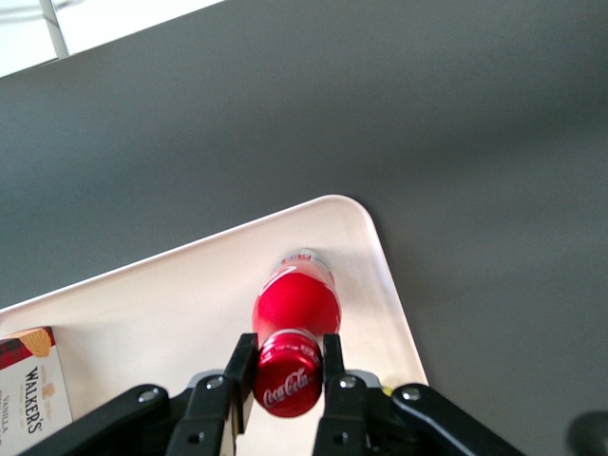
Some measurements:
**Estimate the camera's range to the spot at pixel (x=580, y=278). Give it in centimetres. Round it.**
about 30 cm

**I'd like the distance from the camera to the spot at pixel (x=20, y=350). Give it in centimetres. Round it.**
about 28 cm

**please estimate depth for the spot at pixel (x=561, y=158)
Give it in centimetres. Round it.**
about 30 cm

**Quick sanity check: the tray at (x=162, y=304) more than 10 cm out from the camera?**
yep

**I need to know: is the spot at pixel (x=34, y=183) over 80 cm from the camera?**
nope

